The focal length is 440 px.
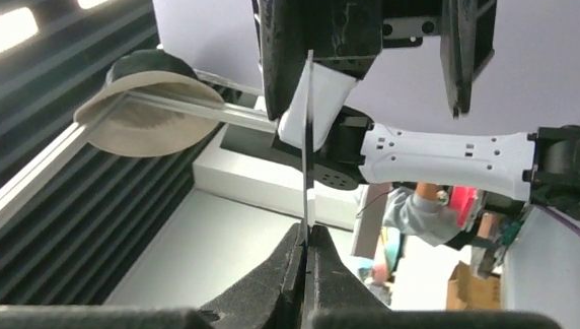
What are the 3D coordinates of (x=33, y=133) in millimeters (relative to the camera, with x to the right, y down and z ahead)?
(-1316, -158, 2380)

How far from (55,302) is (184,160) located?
5.013 feet

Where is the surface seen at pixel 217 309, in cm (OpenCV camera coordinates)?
(-1.2, 2.5, 7.7)

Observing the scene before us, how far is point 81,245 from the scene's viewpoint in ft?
9.73

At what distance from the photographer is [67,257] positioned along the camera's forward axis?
2.86m

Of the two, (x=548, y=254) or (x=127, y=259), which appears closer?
(x=548, y=254)

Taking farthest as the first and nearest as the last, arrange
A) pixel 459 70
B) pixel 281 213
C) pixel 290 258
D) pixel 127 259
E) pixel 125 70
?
1. pixel 281 213
2. pixel 127 259
3. pixel 125 70
4. pixel 459 70
5. pixel 290 258

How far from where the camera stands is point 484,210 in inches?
39.49

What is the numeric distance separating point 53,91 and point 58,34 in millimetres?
299

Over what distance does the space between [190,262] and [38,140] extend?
1.60 meters

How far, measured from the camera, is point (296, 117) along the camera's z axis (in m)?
0.48

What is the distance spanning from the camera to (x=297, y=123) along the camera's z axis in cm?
48.6

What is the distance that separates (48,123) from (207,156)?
1.69m

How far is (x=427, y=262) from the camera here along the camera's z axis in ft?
10.78

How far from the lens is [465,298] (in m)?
2.41

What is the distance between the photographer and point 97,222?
3.06m

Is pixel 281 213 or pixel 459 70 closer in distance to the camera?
pixel 459 70

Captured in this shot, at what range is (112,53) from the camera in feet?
9.09

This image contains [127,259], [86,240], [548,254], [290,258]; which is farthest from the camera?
[127,259]

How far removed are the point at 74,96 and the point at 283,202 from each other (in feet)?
6.22

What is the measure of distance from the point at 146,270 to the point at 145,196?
58.4 cm

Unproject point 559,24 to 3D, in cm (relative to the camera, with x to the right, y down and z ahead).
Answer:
(40.5, -21.0, 63.1)

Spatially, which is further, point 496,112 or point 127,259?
point 127,259
